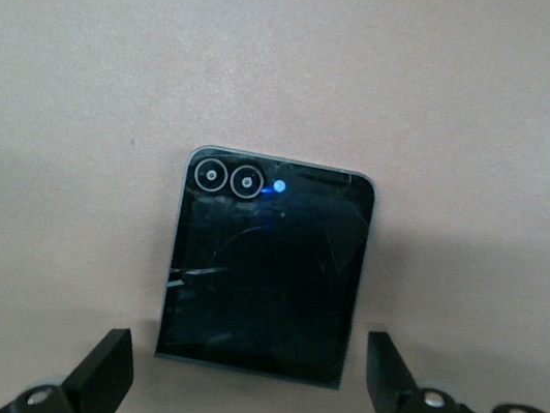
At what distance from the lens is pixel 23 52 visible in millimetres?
159

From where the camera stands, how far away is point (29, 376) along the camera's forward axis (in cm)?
17.1

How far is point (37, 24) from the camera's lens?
0.158 m

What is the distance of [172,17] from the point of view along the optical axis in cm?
15.7

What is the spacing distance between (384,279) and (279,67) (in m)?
0.096

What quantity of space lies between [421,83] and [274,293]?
0.101 meters

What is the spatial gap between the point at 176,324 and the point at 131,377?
0.025 m

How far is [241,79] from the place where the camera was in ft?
0.519

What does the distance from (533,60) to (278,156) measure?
109mm

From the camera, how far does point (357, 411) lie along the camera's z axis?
16.9cm

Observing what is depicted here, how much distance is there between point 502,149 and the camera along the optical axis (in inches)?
6.25

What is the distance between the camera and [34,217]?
6.49 inches

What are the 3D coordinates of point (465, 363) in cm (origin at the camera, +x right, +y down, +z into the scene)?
(8.0, 6.6, 16.7)

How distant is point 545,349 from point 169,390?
0.519 feet

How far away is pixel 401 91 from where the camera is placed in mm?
157

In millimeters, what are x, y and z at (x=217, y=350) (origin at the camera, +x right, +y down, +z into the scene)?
(-22, 56, 158)

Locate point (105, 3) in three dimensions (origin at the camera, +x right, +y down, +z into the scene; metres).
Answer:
(-0.067, -0.081, 0.157)

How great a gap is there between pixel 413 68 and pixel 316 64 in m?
0.038
